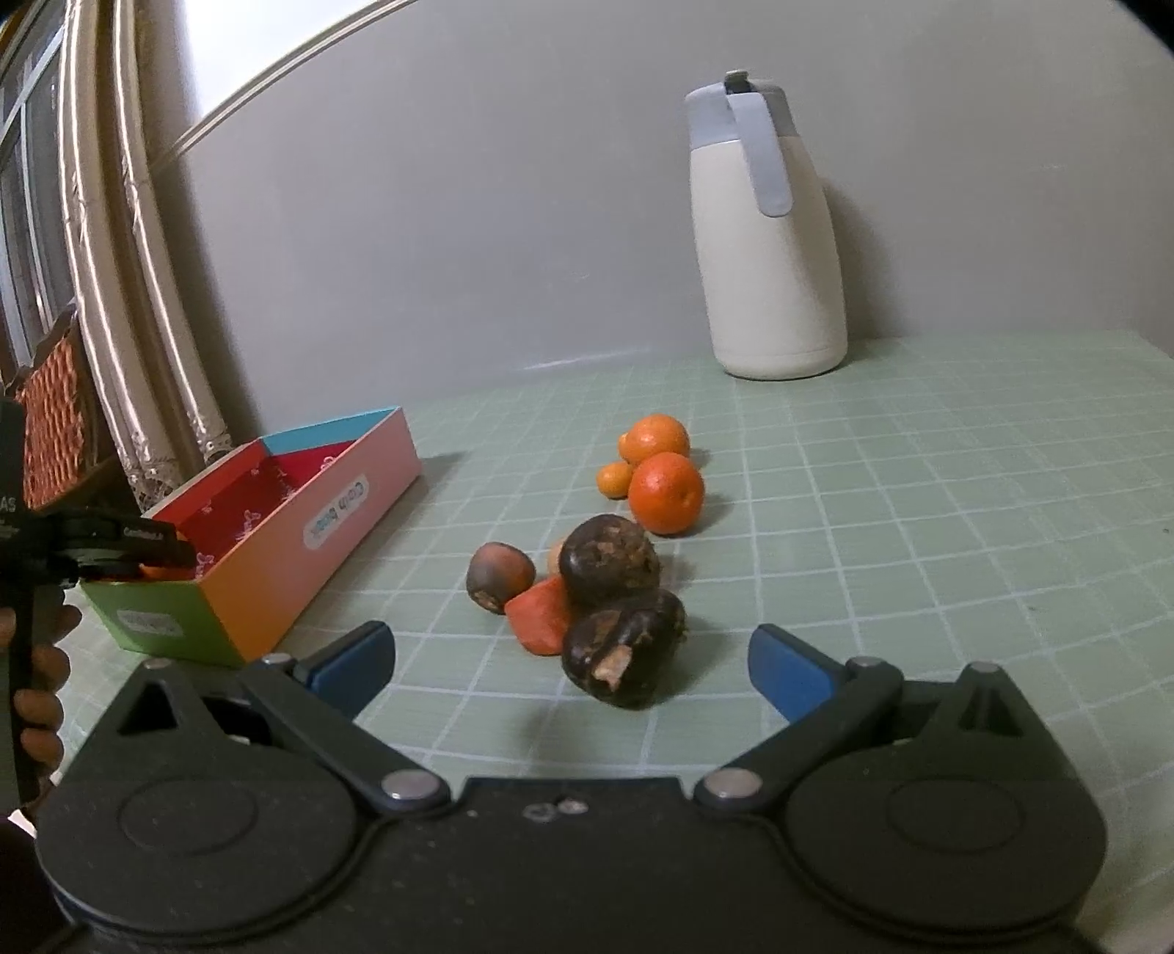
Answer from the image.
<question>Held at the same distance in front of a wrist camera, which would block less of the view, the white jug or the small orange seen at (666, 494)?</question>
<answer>The small orange.</answer>
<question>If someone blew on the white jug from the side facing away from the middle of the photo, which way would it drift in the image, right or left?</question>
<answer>Left.</answer>
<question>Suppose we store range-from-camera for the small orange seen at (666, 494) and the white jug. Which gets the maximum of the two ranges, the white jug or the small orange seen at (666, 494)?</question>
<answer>The white jug.</answer>
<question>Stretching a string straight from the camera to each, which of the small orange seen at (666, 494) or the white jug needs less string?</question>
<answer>The small orange.</answer>
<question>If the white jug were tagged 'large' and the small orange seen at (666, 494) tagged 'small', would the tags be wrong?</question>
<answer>No.</answer>
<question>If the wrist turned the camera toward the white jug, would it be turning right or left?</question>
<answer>Right.</answer>
